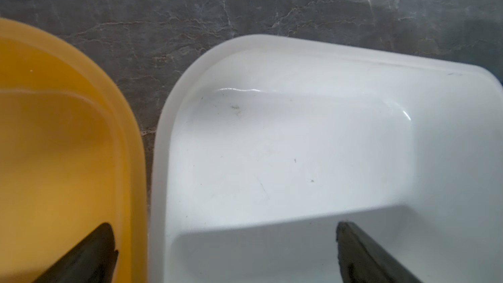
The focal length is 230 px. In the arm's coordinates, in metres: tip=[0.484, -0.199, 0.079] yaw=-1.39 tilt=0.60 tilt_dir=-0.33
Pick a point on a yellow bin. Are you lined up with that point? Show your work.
Yellow bin: at (22, 153)
Spot straight below the gripper: (194, 195)
Gap right in the image: about -0.096 m
Gap up in the image: about 0.030 m
Image right, in the arm's axes = (cos(yaw), sin(yaw)) = (cos(-1.39), sin(-1.39)) = (0.180, -0.984)
Image up, in the arm's axes = (-sin(yaw), cos(yaw)) = (0.984, 0.180)
Move = gap right * image right + gap up * image up = -0.096 * (0.180, -0.984) + 0.030 * (0.984, 0.180) = (0.012, 0.100) m
Target = tip + move = (0.484, -0.199) + (0.012, 0.100) = (0.496, -0.099) m
Length of the move = sqrt(0.012^2 + 0.100^2) = 0.101 m
Lined up (within 0.02 m)? 0.101 >= 0.02, so no
